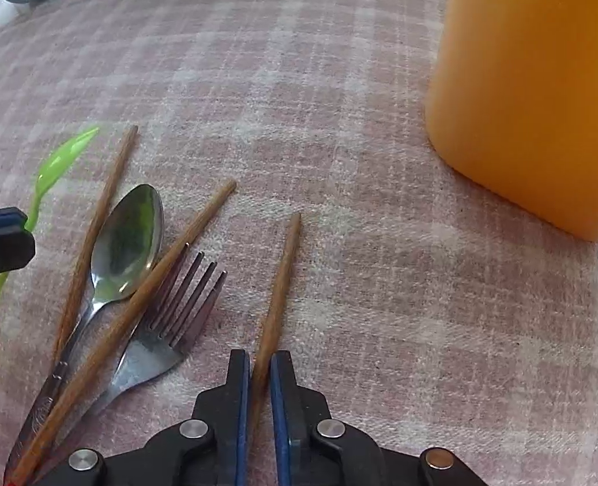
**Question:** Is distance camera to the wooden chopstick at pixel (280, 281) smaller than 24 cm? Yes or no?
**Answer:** yes

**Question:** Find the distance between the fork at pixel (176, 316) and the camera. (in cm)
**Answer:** 13.2 cm

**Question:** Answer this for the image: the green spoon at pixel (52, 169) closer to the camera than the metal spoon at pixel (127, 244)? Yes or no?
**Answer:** yes

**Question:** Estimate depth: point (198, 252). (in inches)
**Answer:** 5.6 in

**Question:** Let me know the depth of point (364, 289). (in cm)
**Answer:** 13.5 cm

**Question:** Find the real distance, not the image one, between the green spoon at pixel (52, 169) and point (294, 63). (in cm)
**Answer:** 13.5 cm

